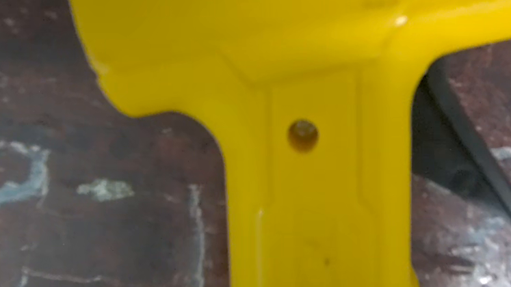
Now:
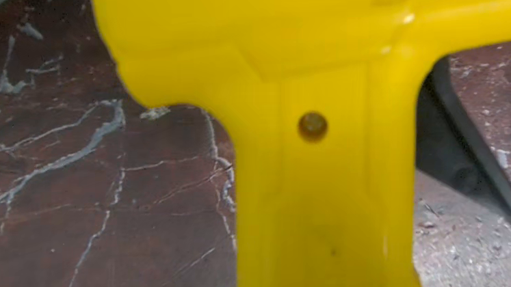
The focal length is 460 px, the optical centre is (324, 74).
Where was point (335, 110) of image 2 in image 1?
moved
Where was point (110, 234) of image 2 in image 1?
out of view
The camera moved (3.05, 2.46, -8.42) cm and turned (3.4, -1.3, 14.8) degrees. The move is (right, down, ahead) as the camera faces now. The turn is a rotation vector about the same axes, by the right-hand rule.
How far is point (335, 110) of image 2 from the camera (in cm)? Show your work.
Match in image 1: it moved, so can't triangulate
Estimated depth ≈ 6.9 cm
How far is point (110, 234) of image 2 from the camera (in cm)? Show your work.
Match in image 1: out of view, so can't triangulate
Estimated depth ≈ 18.2 cm
